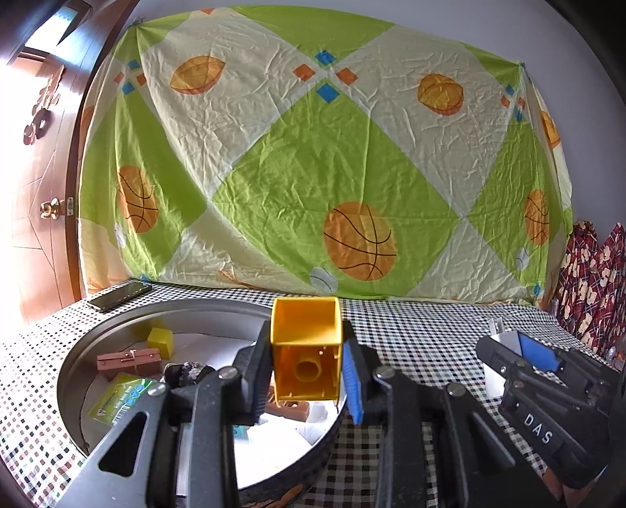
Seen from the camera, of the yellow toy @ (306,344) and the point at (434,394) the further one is the yellow toy @ (306,344).
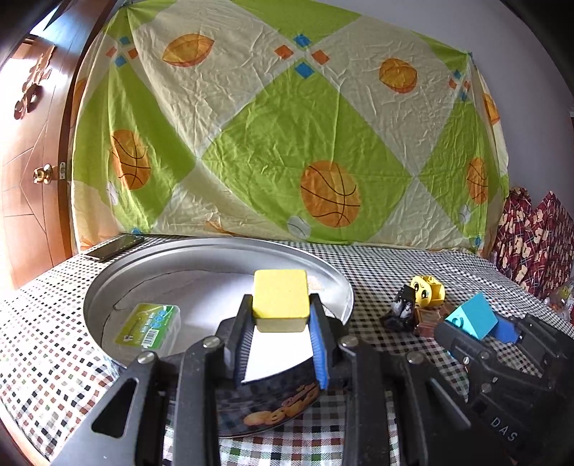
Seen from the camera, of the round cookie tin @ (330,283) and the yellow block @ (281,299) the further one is the round cookie tin.
